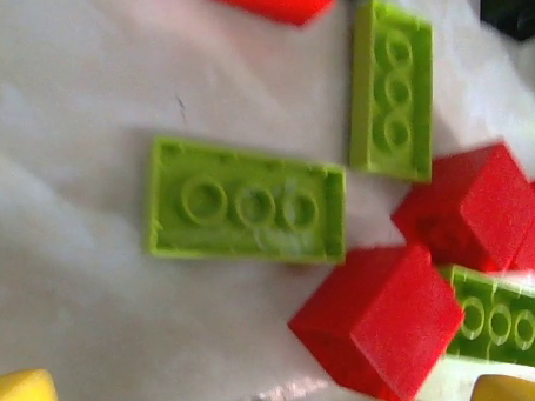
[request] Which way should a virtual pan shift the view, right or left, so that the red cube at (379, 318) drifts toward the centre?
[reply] right
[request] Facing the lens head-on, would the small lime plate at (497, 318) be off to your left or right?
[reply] left
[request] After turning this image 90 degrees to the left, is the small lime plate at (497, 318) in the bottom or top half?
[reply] top
